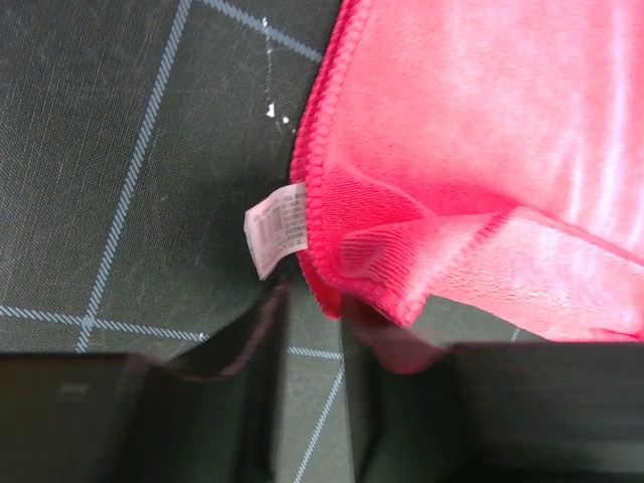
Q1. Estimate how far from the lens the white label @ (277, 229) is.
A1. 13.8 cm

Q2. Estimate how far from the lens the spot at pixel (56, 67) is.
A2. 10.7 cm

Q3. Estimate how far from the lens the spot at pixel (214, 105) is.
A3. 12.6 cm

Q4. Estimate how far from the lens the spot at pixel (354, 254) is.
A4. 12.8 cm

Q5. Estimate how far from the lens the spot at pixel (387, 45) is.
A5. 13.8 cm

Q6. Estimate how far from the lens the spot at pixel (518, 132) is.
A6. 16.9 cm

